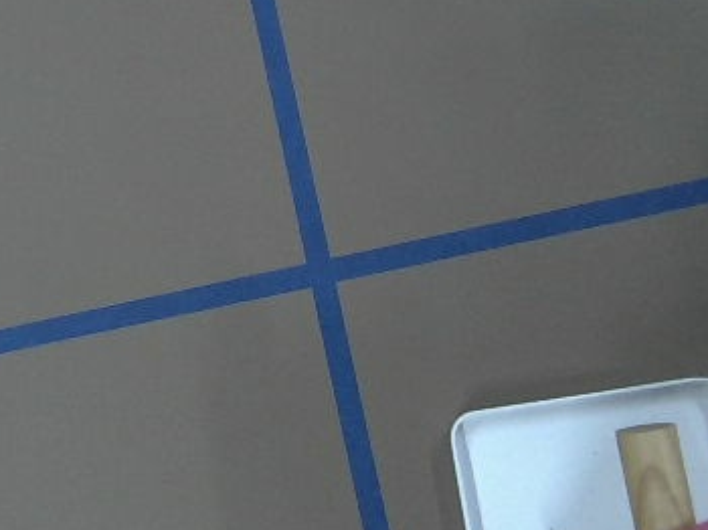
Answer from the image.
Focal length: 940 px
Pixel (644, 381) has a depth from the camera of 38.4 centimetres.
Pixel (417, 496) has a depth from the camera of 37.8 centimetres.
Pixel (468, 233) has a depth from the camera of 38.8 centimetres.
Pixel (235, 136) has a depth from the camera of 39.0 centimetres.
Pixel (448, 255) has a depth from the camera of 38.7 centimetres.
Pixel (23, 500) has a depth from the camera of 37.6 centimetres.
